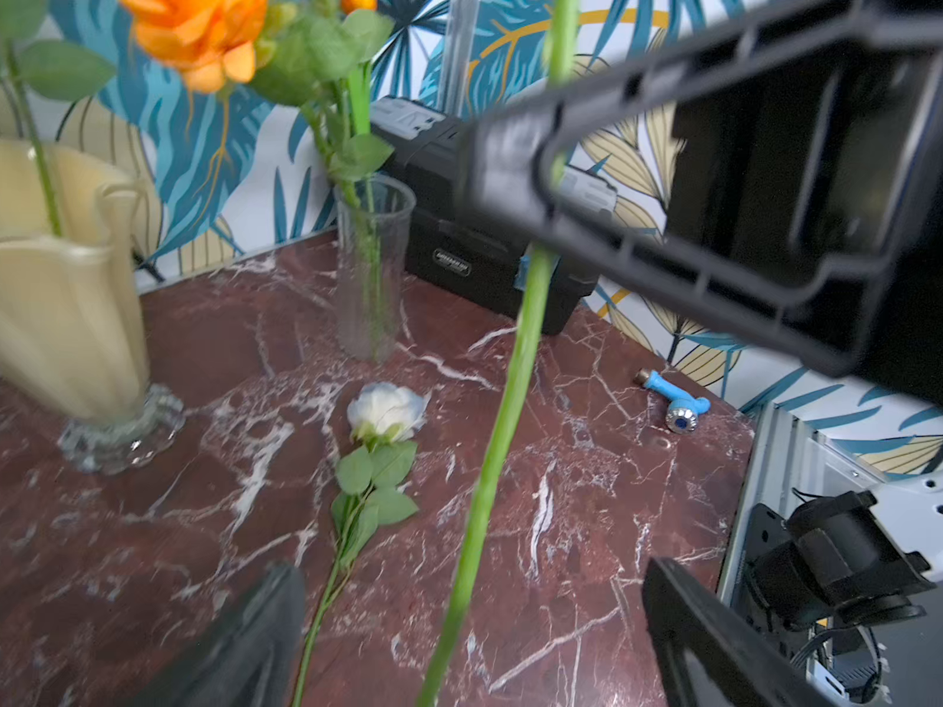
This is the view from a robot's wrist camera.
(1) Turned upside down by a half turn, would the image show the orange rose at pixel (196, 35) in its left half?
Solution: no
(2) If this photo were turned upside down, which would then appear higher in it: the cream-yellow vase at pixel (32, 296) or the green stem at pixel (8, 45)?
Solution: the cream-yellow vase
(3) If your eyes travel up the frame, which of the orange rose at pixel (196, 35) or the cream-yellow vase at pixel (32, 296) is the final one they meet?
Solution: the orange rose
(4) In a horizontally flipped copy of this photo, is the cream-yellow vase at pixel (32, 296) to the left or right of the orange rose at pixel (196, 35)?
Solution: right
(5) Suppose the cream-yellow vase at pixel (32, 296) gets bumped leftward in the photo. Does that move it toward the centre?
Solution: no
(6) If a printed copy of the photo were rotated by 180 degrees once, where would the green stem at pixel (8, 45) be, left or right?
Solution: right
